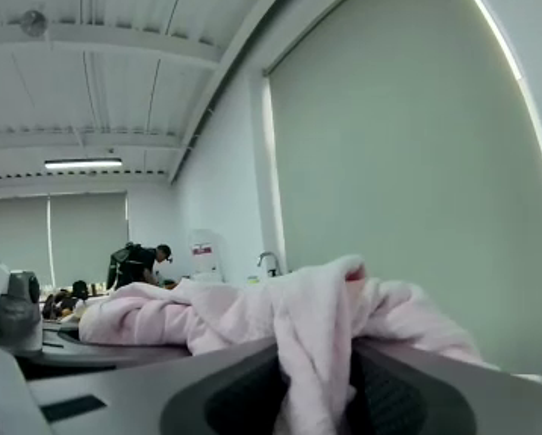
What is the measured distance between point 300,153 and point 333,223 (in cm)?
54.3

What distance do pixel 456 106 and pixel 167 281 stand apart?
5272 millimetres

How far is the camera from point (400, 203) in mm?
890

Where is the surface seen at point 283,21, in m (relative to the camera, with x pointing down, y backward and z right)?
(-1.367, -1.345, 0.026)

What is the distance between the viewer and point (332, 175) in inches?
49.05

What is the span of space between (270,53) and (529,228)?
199.6 centimetres

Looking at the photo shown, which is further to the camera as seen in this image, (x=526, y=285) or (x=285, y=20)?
(x=285, y=20)

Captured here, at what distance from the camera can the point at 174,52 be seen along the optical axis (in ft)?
5.504

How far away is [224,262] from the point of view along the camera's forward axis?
7.802ft

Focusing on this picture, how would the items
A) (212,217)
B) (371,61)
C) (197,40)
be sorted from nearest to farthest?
(371,61)
(197,40)
(212,217)

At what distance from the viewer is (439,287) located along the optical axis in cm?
73.8

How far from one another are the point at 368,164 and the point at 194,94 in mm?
2353

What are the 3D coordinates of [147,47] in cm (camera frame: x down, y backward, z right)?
(-133.3, -156.7, -104.3)

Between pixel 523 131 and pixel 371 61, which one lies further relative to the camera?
pixel 371 61

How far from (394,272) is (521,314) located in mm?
557

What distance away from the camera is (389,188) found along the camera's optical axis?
93.2cm

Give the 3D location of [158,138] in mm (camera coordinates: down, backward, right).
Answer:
(-1166, -3325, -1720)

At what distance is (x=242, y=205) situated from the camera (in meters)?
1.911

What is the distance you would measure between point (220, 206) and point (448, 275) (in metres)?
2.115

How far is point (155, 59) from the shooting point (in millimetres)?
1908

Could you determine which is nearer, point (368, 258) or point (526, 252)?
point (526, 252)

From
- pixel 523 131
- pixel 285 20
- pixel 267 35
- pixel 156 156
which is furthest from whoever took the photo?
pixel 156 156

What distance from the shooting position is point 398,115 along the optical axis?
2.840 feet
